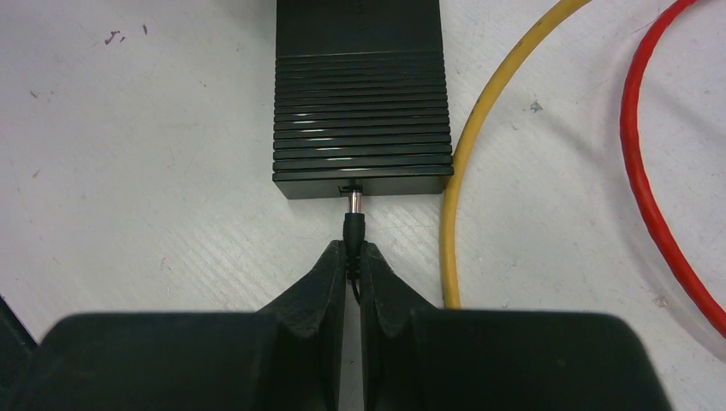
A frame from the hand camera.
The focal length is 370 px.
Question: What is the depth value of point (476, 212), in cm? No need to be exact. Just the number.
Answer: 16

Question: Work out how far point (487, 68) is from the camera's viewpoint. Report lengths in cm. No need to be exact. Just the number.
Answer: 17

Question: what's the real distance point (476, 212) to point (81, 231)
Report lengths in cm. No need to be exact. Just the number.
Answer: 17

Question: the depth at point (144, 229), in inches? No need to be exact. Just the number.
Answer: 6

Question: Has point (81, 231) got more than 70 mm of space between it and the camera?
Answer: Yes

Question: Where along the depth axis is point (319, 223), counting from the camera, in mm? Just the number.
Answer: 157

